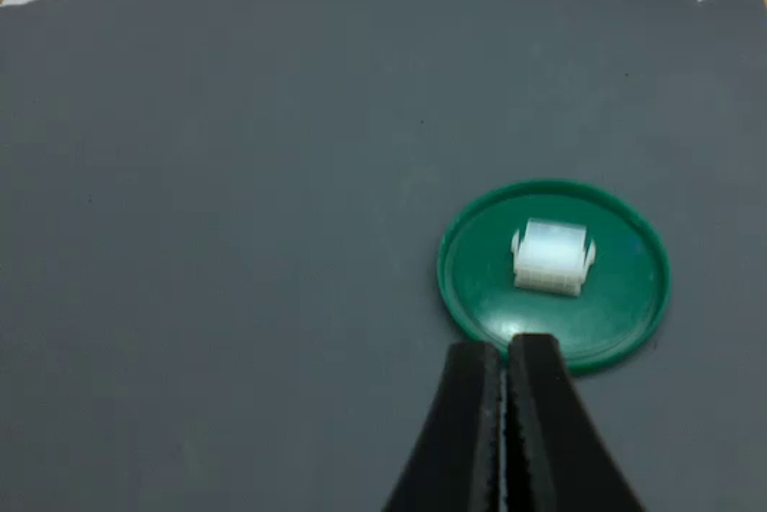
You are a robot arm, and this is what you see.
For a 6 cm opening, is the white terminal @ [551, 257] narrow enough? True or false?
True.
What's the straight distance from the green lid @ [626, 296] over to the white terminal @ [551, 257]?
3.2 cm.
